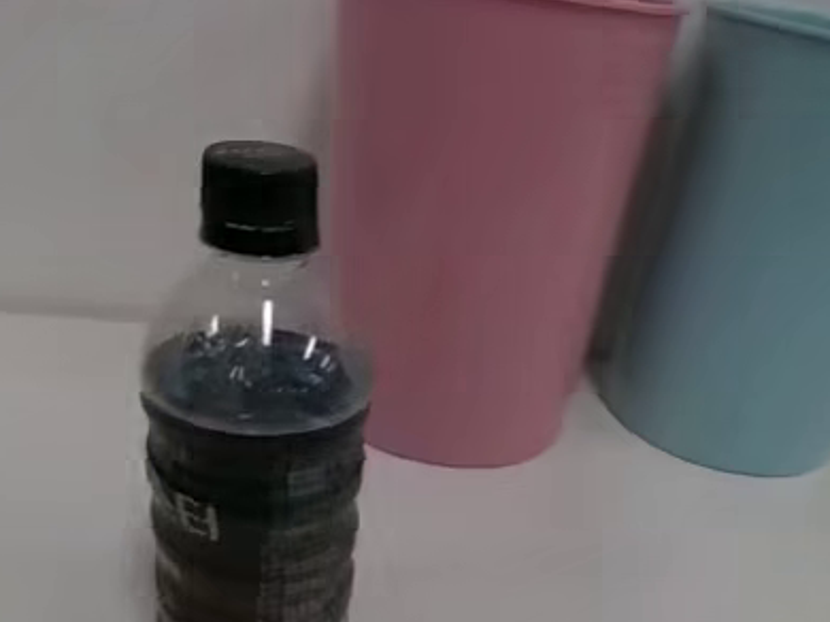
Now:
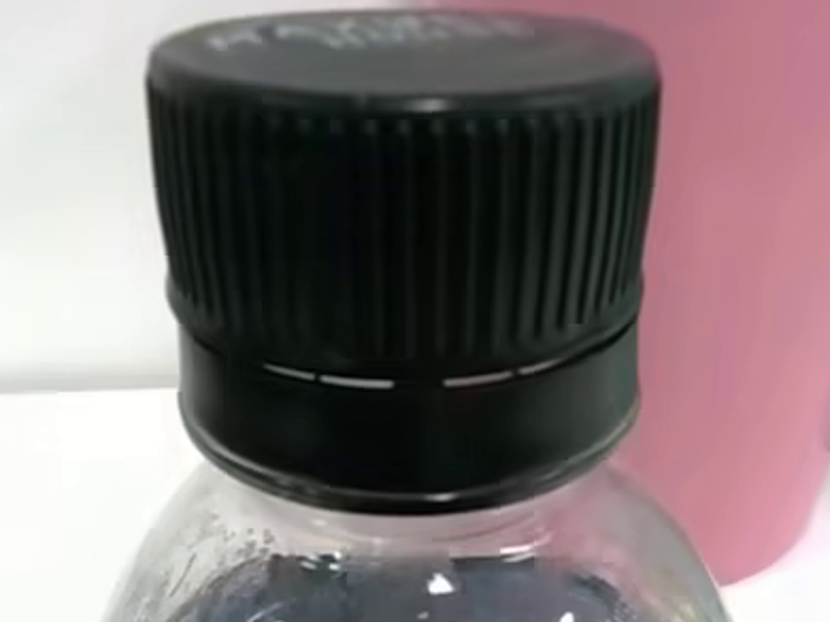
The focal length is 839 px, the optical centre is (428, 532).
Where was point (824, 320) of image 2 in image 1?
[550, 298]
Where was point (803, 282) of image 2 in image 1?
[535, 272]
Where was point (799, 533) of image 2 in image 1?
[547, 444]
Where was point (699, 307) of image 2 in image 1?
[477, 279]
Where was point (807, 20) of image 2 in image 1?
[529, 131]
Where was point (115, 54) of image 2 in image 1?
[122, 75]
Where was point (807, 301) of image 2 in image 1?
[538, 284]
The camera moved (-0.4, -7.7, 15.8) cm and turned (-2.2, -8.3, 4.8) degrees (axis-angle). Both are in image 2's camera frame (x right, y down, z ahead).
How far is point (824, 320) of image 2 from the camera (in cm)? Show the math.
Same point in image 1: (550, 298)
Lens distortion: small
Without the rotation = (550, 298) rotated by (2.2, 8.3, -4.8) degrees = (657, 240)
Disparity in x = 657 - 824 = -167 px
Pixels from centre = 657 - 428 = 229 px
Depth = (focal length * move right - pixels from centre * move ahead) / disparity = (839 * (-0.4) - 229 * 15.8) / (-167) = (-335.6 - 3618.2) / (-167) = -3953.8 / (-167) = 23.7 cm
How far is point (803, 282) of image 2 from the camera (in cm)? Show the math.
Same point in image 1: (535, 272)
Lens distortion: small
Without the rotation = (535, 272) rotated by (2.2, 8.3, -4.8) degrees = (639, 215)
Disparity in x = 639 - 803 = -164 px
Pixels from centre = 639 - 428 = 211 px
Depth = (focal length * move right - pixels from centre * move ahead) / disparity = (839 * (-0.4) - 211 * 15.8) / (-164) = (-335.6 - 3333.8) / (-164) = -3669.4 / (-164) = 22.4 cm
